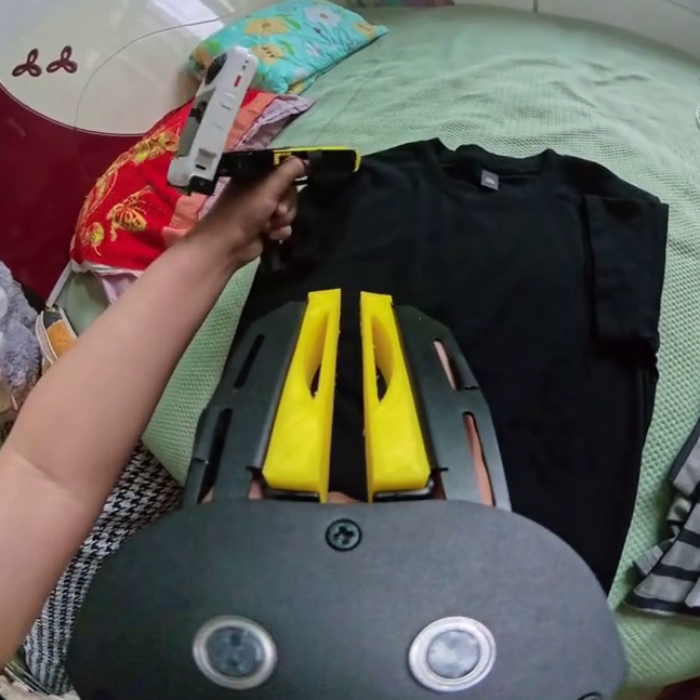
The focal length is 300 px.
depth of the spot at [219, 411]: 7.5 centimeters
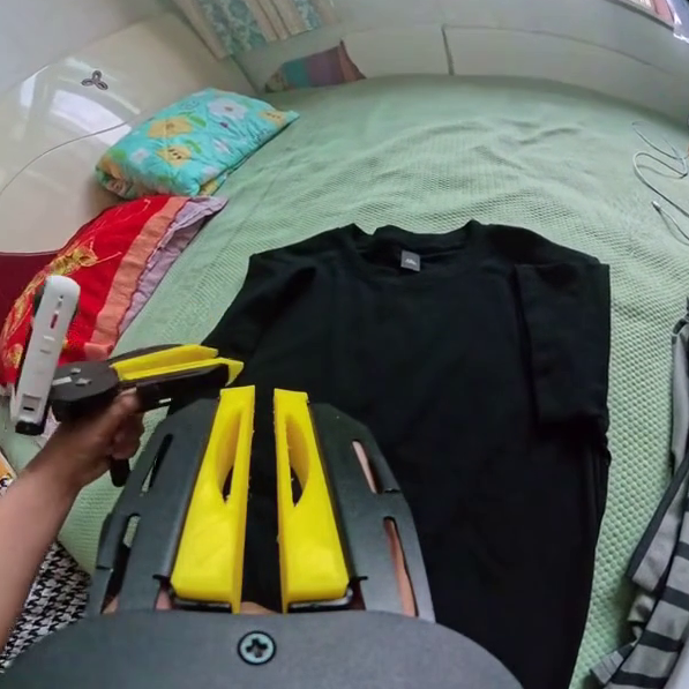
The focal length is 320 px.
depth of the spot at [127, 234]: 50.3 centimeters
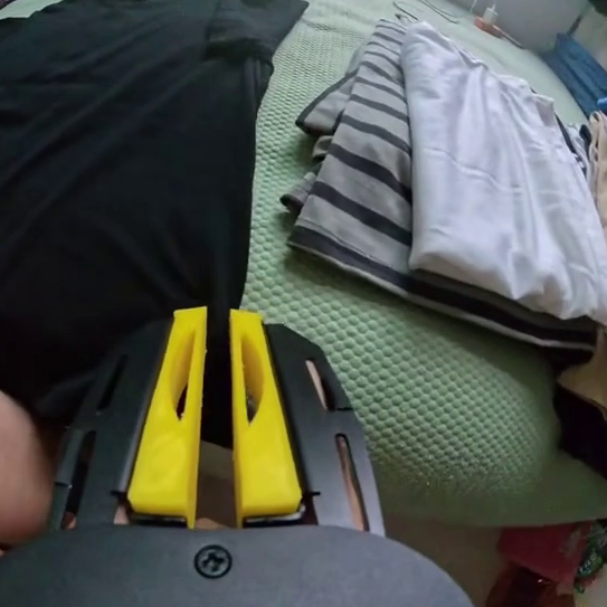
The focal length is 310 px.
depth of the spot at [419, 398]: 17.2 centimeters
